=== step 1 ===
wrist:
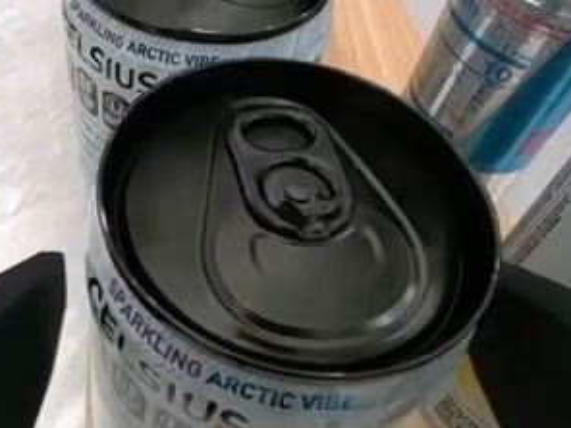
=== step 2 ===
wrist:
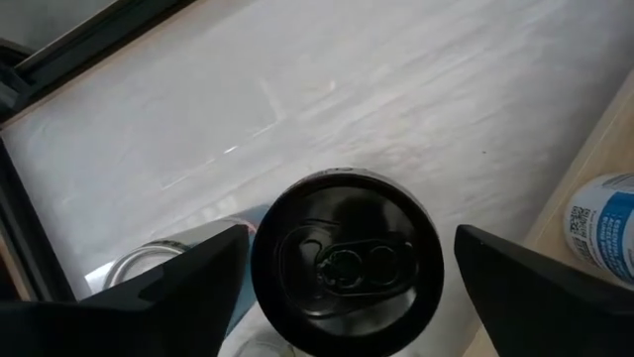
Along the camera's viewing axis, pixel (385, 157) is 24.1 centimetres out.
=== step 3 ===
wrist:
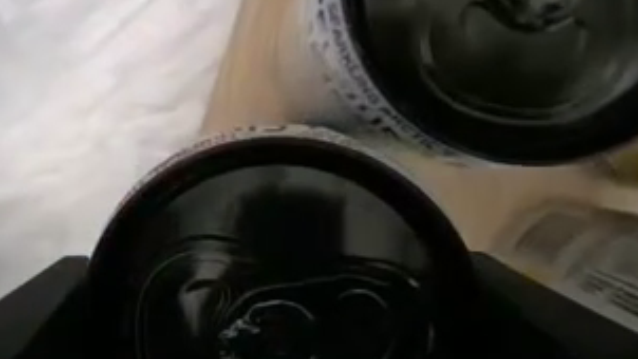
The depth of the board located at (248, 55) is 25.4 centimetres.
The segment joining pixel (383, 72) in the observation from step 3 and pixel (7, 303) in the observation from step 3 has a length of 5.9 centimetres.
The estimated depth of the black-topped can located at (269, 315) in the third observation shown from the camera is 9.3 centimetres.
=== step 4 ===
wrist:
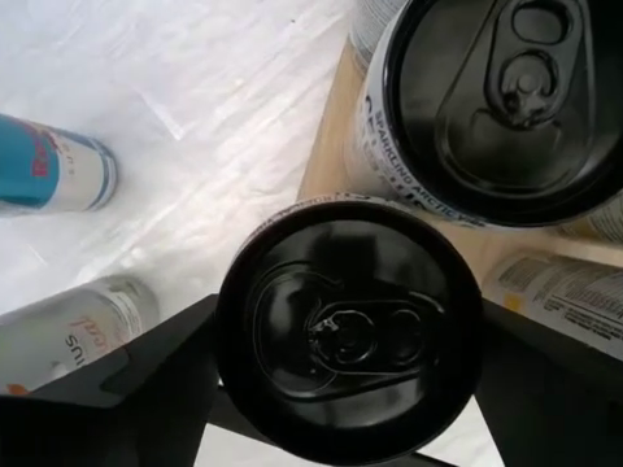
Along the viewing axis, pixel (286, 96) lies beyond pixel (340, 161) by 3.9 centimetres.
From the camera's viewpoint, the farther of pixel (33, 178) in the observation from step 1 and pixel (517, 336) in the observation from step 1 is pixel (33, 178) in the observation from step 1.
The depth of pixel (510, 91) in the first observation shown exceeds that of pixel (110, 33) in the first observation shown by 9.5 centimetres.
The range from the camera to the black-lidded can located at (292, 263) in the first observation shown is 8.1 centimetres.
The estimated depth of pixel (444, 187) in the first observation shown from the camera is 9.3 centimetres.
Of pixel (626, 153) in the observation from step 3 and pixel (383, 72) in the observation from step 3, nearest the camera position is pixel (383, 72) in the observation from step 3.
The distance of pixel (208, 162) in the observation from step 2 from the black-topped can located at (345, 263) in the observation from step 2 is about 20.2 centimetres.
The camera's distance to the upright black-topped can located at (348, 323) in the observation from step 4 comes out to 9.0 centimetres.
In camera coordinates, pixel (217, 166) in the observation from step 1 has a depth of 8.7 centimetres.
